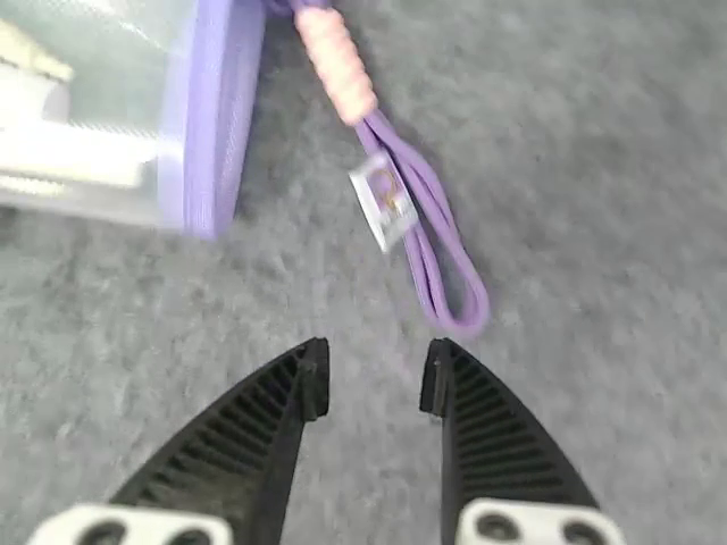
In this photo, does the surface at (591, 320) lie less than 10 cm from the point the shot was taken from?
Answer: No.
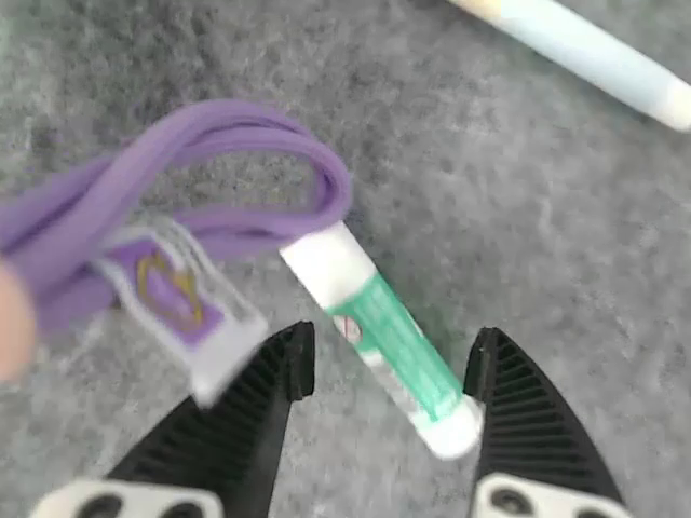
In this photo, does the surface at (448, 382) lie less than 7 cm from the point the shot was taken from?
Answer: No.
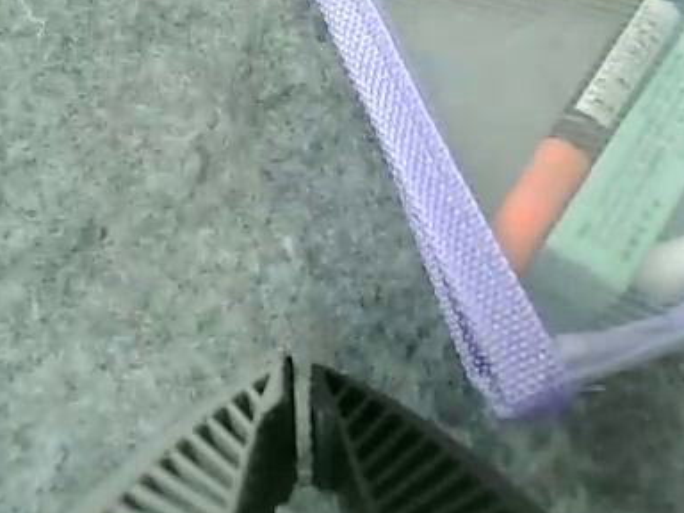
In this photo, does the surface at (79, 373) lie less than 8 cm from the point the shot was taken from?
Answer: No.
